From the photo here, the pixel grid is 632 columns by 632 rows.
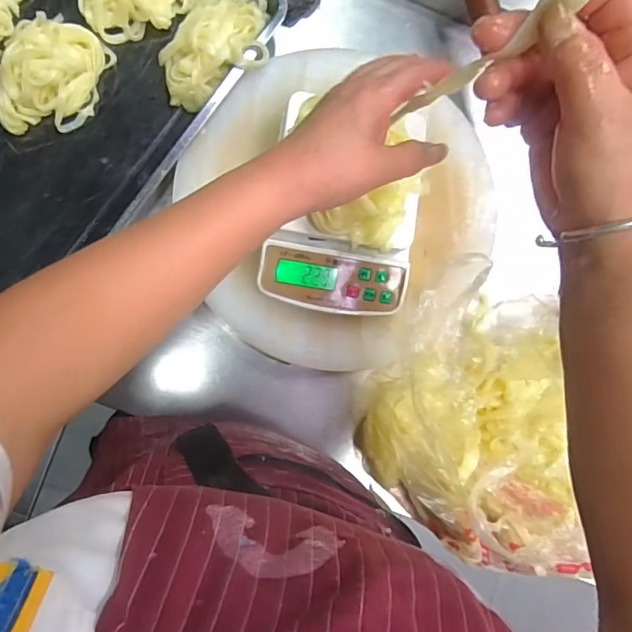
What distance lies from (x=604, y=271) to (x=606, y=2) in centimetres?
12.7

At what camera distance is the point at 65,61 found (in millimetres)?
507

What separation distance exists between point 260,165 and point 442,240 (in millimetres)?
329

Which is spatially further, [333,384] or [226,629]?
[333,384]

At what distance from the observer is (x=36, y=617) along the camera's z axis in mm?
143

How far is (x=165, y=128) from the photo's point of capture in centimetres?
55.3

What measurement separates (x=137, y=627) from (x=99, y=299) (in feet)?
0.502

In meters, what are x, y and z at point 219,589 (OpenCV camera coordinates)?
(-0.040, 0.111, 0.200)

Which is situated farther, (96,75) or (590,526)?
(96,75)

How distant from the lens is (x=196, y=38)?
1.721 ft

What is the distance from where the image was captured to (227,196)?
294 millimetres

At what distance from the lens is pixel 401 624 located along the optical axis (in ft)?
0.658

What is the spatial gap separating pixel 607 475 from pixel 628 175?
160 mm

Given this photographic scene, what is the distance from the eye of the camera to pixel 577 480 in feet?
1.047

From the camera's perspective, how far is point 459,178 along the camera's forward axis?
58.0 centimetres

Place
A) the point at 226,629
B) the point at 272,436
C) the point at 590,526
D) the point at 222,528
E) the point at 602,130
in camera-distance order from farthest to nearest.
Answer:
the point at 272,436, the point at 590,526, the point at 602,130, the point at 222,528, the point at 226,629

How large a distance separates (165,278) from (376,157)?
15.1 cm

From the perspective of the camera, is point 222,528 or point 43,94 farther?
point 43,94

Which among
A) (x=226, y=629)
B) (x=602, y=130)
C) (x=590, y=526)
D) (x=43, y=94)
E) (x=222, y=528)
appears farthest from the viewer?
(x=43, y=94)

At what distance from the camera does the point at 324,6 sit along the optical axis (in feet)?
2.030

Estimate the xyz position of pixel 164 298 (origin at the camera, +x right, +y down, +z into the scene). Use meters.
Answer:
(-0.089, -0.010, 0.280)

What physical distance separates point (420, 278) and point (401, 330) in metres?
0.066

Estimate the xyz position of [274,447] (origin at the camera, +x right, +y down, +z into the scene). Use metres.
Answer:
(-0.037, 0.109, 0.411)
